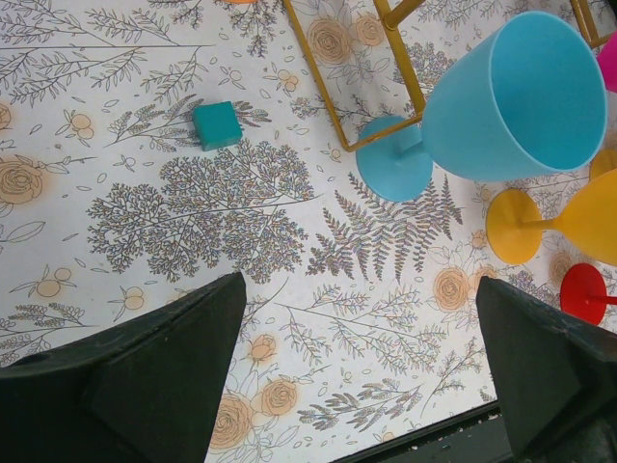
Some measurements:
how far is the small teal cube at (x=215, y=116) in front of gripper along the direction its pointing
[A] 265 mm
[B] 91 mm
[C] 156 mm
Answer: C
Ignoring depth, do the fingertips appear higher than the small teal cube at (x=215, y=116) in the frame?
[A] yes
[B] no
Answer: B
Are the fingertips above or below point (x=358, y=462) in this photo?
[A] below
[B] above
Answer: B
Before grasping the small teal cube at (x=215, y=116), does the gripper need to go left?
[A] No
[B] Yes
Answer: B
